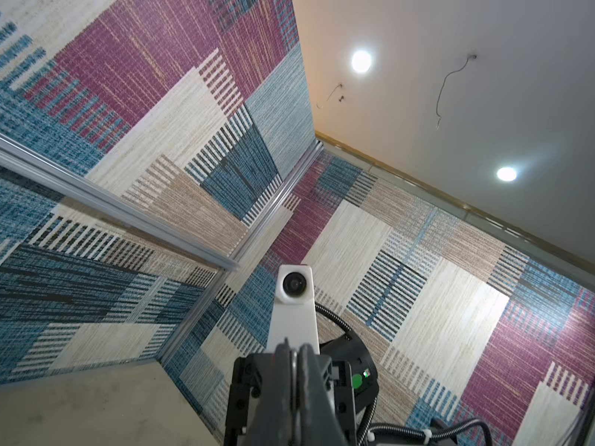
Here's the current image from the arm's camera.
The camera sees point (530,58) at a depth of 1.194 m.
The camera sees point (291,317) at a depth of 0.229 m.
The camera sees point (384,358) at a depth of 0.747 m.
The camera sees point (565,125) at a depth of 1.347 m.
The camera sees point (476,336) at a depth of 0.721 m.
